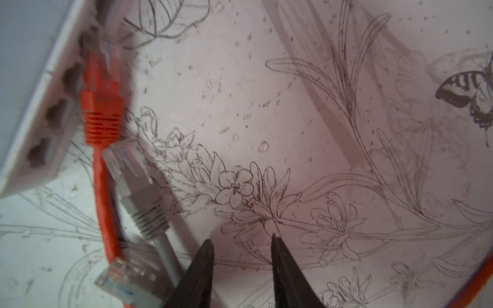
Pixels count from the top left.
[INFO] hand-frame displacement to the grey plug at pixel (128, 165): Left 5.0 cm, up 4.6 cm, forward 0.6 cm
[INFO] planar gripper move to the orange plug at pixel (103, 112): Left 5.7 cm, up 6.8 cm
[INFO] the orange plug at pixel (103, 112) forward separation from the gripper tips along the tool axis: 1.1 cm
